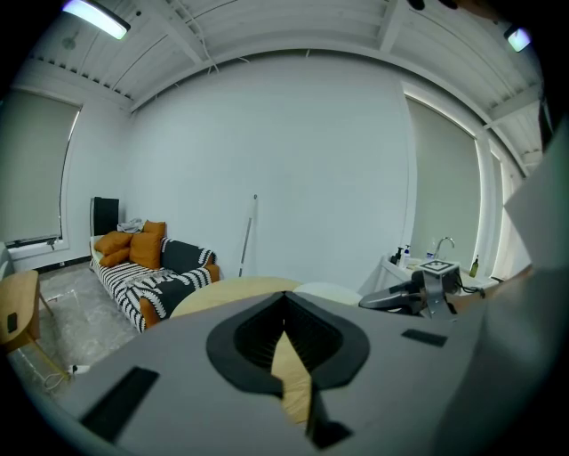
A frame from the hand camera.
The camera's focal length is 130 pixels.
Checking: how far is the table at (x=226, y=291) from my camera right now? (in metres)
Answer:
Close to 0.477 m.
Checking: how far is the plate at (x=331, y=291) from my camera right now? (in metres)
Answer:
Close to 0.244 m.
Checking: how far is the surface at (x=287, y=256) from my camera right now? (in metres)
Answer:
Close to 0.963 m.
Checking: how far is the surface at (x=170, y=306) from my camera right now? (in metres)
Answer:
Close to 0.535 m.
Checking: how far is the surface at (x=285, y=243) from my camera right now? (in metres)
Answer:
Close to 0.955 m.
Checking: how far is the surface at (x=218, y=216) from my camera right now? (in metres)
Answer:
Close to 1.026 m.
